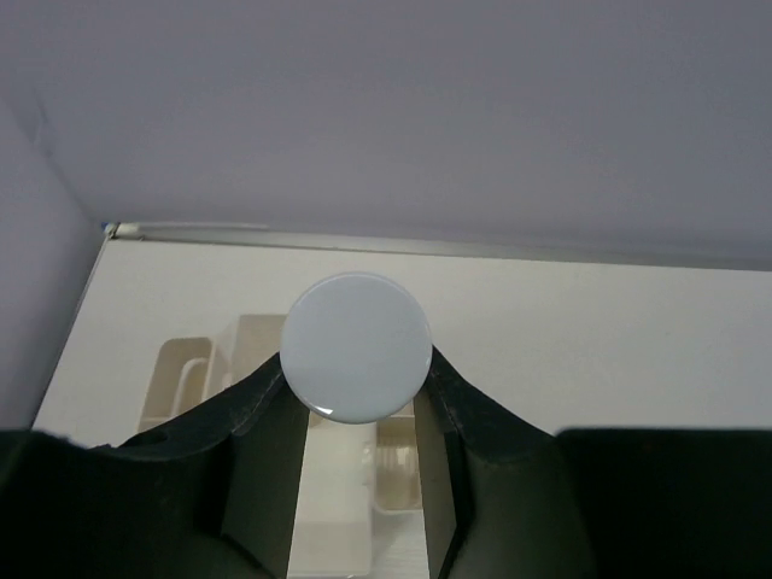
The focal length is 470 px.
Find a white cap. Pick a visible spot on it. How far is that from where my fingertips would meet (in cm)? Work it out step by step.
Where the fingertips would meet: pixel (364, 350), depth ~ 14.9 cm
White cap: pixel (355, 352), depth ~ 10.1 cm
Ahead = object depth - fingertip depth = 10.1 - 14.9 = -4.8 cm
Right of the fingertips ~ 0.0 cm
Down from the fingertips ~ -0.5 cm
Straight-line distance = sqrt(ahead**2 + right**2 + down**2) = sqrt((-4.8)**2 + 0.0**2 + (-0.5)**2) = 4.8 cm
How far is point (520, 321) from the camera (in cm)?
52.7
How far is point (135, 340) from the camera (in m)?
0.505
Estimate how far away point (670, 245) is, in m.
0.594
